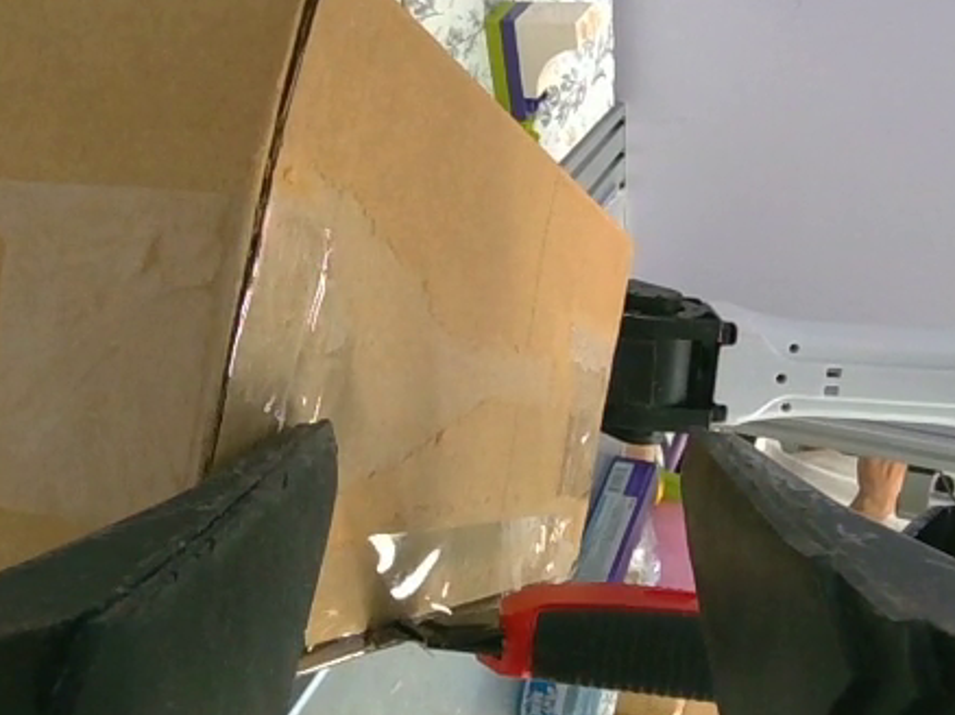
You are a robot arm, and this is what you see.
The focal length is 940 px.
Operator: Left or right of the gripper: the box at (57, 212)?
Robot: Left
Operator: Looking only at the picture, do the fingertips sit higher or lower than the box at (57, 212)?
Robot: Lower
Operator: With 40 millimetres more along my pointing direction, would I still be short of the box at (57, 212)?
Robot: No
